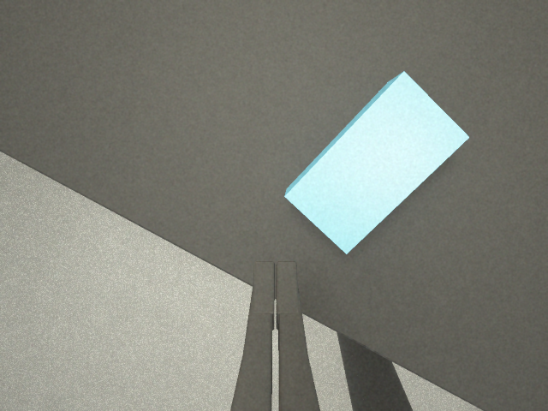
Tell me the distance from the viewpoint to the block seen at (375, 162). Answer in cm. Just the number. 15.4
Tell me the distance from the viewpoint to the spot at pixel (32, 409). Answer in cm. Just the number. 103.9
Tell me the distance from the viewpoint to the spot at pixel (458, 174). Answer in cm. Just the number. 17.9
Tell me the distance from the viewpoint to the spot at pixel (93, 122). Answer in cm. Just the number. 18.8
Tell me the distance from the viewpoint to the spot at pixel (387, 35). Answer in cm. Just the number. 16.8
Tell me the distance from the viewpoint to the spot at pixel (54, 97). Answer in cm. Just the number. 18.6
